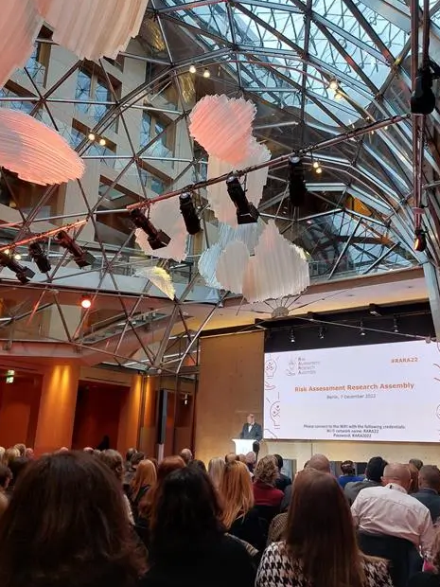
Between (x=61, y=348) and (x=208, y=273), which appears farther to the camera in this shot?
(x=61, y=348)

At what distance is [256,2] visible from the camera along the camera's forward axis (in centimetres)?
1023

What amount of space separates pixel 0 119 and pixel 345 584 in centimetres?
286

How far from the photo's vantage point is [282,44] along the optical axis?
1134cm

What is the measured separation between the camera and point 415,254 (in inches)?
530

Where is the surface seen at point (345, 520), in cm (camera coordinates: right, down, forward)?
(60, 109, 257)

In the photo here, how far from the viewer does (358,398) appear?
53.4 ft

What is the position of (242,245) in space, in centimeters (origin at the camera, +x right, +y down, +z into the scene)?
(30, -63, 712)

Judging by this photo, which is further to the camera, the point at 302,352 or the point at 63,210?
the point at 63,210

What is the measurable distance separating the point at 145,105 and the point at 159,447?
34.9 feet

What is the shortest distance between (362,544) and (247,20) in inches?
421

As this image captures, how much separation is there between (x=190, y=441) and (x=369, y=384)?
15.0 metres

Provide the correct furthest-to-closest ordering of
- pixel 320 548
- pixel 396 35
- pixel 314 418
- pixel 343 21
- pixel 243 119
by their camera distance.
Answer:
pixel 314 418, pixel 343 21, pixel 396 35, pixel 243 119, pixel 320 548

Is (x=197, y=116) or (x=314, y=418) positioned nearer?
(x=197, y=116)

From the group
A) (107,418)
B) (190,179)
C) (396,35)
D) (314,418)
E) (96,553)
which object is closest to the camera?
(96,553)

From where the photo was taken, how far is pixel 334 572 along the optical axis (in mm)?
2429

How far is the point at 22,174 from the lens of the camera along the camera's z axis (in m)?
3.50

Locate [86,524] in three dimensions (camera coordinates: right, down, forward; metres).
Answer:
(-0.42, 0.72, 1.70)

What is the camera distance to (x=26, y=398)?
88.5 ft

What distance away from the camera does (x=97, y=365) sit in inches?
1000

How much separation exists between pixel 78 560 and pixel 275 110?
45.7ft

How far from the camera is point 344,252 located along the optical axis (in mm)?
15944

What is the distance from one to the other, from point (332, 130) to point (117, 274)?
7458mm
